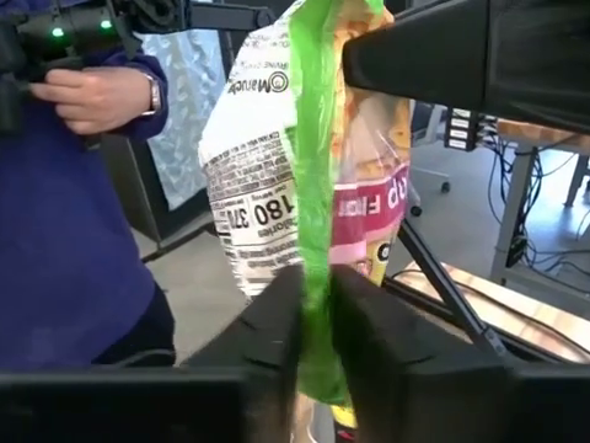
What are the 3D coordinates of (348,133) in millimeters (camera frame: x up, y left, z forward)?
(22, -14, 102)

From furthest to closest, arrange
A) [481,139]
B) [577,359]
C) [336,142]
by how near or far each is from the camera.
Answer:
[481,139], [577,359], [336,142]

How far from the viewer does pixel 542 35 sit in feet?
0.320

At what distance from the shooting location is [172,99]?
229.4cm

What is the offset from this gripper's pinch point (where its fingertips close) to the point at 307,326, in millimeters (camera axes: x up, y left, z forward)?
(-7, 5, -15)

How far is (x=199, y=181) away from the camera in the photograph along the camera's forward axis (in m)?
2.627

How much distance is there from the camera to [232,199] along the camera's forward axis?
0.344 feet

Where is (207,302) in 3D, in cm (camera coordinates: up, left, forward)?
(-39.5, 43.3, 196.0)

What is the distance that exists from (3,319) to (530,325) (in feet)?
2.581

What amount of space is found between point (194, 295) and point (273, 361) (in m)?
2.042

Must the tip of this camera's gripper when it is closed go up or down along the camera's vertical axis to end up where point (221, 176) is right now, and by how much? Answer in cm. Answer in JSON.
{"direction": "up", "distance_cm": 2.9}

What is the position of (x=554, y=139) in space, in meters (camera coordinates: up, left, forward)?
(0.270, -0.859, 1.327)

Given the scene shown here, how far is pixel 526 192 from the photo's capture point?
1.470m

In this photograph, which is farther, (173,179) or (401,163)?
(173,179)

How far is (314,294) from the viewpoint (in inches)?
3.72

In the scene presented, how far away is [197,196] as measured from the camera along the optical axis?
2638 millimetres

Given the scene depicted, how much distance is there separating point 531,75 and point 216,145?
0.082 metres

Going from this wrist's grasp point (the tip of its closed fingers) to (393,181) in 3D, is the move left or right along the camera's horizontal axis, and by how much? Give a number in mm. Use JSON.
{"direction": "right", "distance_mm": 19}

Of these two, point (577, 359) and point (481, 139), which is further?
point (481, 139)

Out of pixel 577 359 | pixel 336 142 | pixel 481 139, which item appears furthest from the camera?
pixel 481 139

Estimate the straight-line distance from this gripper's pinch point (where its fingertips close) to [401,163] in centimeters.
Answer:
4.0

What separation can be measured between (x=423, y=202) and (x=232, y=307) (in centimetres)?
143.1

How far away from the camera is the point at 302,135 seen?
0.095 meters

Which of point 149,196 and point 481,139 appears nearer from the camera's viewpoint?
point 481,139

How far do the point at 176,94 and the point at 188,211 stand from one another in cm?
72.9

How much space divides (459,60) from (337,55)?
0.099 feet

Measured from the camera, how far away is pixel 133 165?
7.065ft
